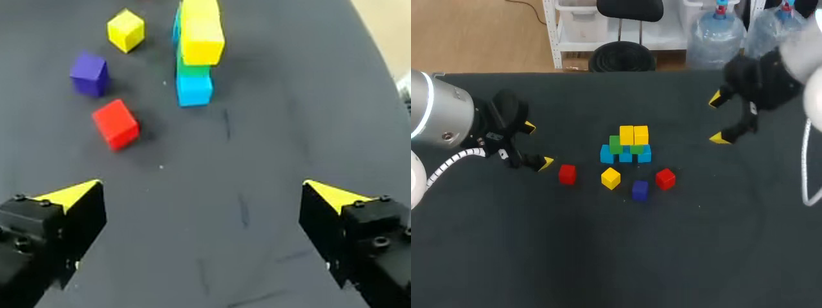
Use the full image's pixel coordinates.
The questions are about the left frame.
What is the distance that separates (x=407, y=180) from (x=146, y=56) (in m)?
0.369

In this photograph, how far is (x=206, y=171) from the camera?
259mm

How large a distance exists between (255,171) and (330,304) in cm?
16.5

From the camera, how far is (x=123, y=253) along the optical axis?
0.725ft

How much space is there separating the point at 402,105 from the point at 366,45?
118 millimetres

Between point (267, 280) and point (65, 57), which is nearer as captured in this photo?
point (267, 280)

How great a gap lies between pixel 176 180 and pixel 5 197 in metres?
0.171

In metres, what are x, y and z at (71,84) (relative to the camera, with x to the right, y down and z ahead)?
(-0.145, -0.068, 0.263)

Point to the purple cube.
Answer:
(89, 74)

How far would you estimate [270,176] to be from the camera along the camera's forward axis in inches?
10.53

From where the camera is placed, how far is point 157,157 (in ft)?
0.838

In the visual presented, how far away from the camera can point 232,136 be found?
0.276 m

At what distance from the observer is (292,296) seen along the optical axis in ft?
0.747

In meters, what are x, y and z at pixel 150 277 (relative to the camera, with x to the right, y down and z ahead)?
(-0.047, 0.110, 0.218)

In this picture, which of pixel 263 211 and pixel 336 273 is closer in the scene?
pixel 336 273

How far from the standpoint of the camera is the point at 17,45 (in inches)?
10.42

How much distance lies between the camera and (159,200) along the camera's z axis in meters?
0.242

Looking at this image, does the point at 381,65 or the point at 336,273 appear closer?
the point at 336,273
